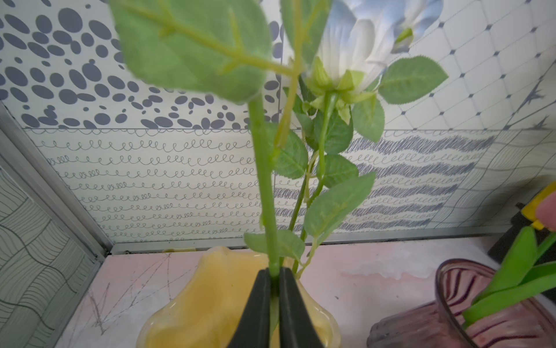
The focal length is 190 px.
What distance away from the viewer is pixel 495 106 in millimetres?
327

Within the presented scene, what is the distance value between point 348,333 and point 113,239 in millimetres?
527

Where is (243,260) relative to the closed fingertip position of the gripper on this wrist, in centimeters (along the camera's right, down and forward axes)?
(-3.0, 3.3, 9.6)

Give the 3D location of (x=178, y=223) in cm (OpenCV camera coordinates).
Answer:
(-21.4, 11.2, 43.6)

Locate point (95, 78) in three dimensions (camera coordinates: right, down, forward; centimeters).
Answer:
(-23.5, -11.2, 25.7)

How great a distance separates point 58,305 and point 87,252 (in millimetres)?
90

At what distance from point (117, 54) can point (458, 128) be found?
0.54 m

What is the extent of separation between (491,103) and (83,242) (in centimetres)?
80.1

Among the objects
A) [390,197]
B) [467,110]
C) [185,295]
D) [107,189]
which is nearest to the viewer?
[185,295]

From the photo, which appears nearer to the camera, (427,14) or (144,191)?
(427,14)

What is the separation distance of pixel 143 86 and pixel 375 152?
1.267 ft

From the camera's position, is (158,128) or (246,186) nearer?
(158,128)

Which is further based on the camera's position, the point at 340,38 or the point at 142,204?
the point at 142,204

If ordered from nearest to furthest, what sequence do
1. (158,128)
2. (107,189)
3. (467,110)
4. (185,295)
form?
(185,295) < (158,128) < (467,110) < (107,189)

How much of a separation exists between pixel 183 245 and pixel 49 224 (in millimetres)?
230

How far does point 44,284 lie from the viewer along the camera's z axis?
34.2cm

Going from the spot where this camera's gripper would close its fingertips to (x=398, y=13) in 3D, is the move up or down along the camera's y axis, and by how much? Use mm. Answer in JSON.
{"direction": "up", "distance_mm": 140}

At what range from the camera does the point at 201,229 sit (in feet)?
1.49

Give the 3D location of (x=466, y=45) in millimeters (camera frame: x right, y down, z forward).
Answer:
(266, -160, 269)

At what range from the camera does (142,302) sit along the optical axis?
1.167 ft

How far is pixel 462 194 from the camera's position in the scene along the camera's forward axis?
17.81 inches

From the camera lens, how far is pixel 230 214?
1.414ft

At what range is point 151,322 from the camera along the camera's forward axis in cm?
15.3

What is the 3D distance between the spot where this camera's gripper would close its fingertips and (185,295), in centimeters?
11.4

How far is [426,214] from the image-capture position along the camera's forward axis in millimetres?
488

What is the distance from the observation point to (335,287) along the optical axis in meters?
0.39

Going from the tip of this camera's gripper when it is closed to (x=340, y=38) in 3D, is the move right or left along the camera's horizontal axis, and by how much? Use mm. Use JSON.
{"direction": "right", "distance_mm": 44}
